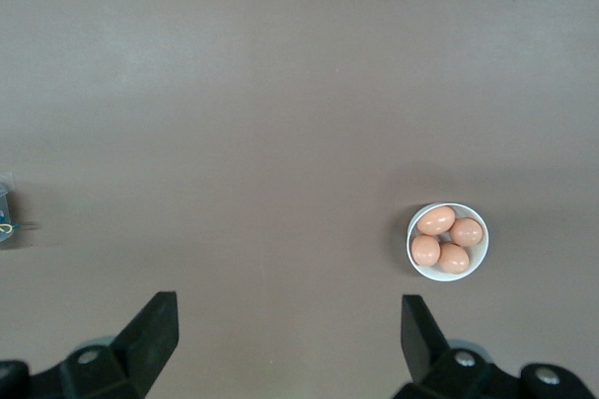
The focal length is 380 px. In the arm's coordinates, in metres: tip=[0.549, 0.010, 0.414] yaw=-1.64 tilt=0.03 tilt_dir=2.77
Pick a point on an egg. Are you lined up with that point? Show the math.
Egg: pixel (439, 218)
Going straight down, the gripper lands at: (311, 162)
Offset right in the picture: about 0.185 m
Offset up in the picture: about -0.077 m
Picture right, in the arm's axes = (cos(yaw), sin(yaw)) = (cos(-1.64), sin(-1.64)) = (-0.069, -0.998)
Picture up, in the arm's axes = (-sin(yaw), cos(yaw)) = (0.998, -0.069)
Move = offset right * picture right + offset up * picture up = 0.185 * (-0.069, -0.998) + (-0.077) * (0.998, -0.069) = (-0.090, -0.179) m
Goal = tip + move = (0.549, 0.010) + (-0.090, -0.179) = (0.459, -0.169) m
Distance to move = sqrt((-0.090)^2 + (-0.179)^2) = 0.200 m
Lined up (within 0.02 m)? 0.200 >= 0.02, so no
